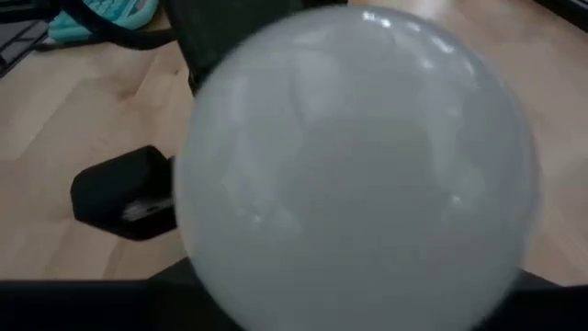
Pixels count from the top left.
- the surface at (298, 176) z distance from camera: 0.055 metres
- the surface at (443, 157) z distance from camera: 0.055 metres
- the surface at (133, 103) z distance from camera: 0.325 metres
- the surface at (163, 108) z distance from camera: 0.313 metres
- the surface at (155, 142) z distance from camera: 0.279 metres
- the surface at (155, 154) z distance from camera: 0.140 metres
